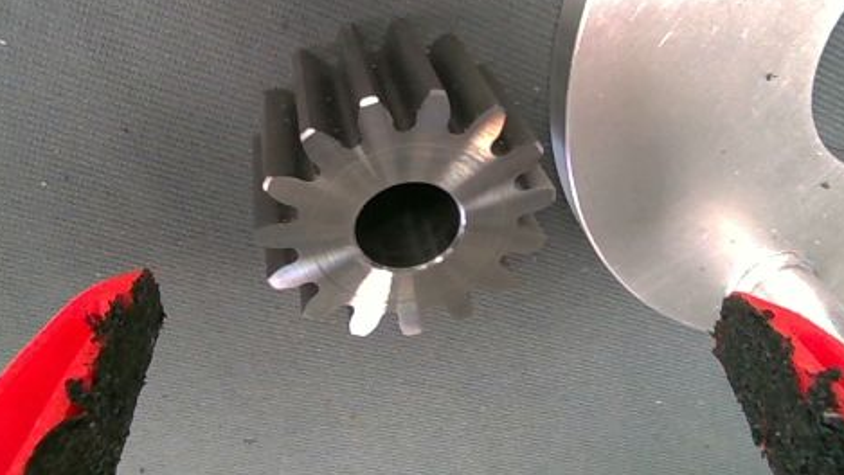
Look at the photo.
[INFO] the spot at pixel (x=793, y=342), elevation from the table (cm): 5
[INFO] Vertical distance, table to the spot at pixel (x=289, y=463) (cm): 0
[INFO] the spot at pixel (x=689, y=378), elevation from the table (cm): 0
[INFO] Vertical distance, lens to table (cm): 10
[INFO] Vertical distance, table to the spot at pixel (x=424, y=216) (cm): 2
